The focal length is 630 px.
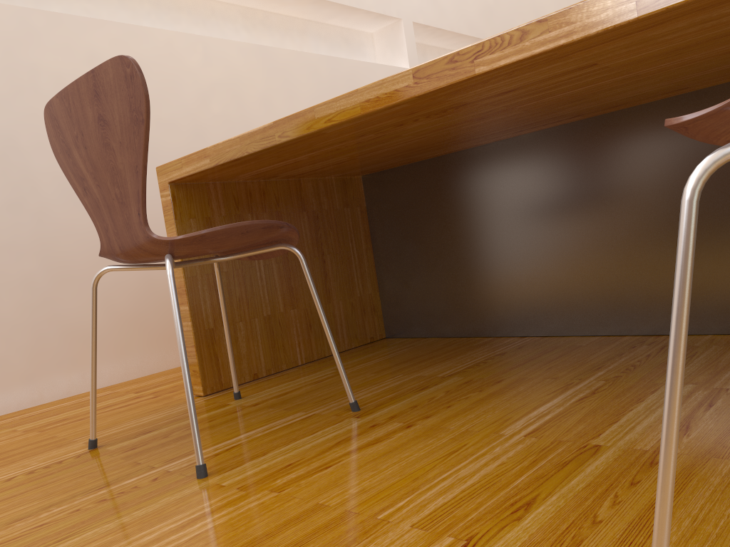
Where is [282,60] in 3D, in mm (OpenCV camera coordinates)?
(-350, -909, 2690)

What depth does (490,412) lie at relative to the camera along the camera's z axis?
1121 mm

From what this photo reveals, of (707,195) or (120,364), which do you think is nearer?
(707,195)

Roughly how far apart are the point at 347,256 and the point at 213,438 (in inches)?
37.0

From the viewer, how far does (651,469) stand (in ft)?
2.57

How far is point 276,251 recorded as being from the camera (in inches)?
53.0

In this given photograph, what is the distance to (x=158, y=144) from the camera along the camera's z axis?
224 cm

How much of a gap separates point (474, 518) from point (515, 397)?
498 mm

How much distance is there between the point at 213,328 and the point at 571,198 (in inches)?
39.3

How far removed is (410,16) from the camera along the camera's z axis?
133 inches

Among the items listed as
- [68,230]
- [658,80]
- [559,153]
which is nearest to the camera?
[658,80]

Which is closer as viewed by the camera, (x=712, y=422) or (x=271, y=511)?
(x=271, y=511)

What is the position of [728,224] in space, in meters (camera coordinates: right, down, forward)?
(0.81, -0.11, 1.41)

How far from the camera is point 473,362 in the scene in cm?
157

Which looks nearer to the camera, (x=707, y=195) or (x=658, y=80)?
(x=658, y=80)

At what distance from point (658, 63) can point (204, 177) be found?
1064 mm

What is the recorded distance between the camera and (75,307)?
6.52 ft

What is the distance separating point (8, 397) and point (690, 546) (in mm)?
1822

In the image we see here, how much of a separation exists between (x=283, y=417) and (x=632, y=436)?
689 millimetres

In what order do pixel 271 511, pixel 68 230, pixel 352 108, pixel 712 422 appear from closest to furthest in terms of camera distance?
pixel 271 511 → pixel 712 422 → pixel 352 108 → pixel 68 230

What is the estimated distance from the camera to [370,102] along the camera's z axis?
1.12 m

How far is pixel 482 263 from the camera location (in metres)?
1.86

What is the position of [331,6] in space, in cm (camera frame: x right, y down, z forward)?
(-16, -127, 299)
